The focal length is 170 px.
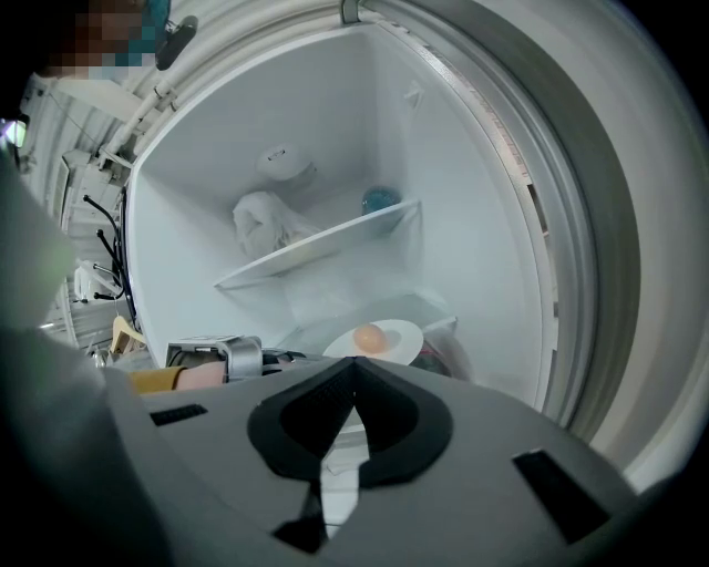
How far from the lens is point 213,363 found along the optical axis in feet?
0.337

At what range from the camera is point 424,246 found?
29.1cm

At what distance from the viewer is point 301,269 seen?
21.14 inches

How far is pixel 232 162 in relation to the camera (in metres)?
0.239

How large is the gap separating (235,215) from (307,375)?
0.395 meters

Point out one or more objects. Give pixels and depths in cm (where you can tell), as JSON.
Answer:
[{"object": "open white fridge", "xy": [332, 99]}, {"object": "crumpled white plastic bag", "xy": [266, 222], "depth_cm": 35.6}, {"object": "smooth tan egg", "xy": [370, 338], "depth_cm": 22.6}, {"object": "thin white shelf", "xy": [321, 245]}]

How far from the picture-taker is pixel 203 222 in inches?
11.02

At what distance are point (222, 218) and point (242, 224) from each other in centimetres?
7.2

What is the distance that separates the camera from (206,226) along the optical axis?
288mm

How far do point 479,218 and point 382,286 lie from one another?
15.79 inches

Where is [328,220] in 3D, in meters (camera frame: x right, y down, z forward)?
(-0.085, -0.186, 0.500)

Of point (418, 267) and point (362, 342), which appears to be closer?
point (362, 342)

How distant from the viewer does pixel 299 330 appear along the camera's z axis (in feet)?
1.763

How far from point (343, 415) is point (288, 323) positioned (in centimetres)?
46.7

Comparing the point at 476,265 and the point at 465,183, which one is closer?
the point at 465,183

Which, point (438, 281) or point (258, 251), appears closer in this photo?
point (438, 281)

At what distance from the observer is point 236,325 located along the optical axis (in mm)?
306

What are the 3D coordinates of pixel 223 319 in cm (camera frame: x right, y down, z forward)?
(-26.0, 7.6, 27.6)
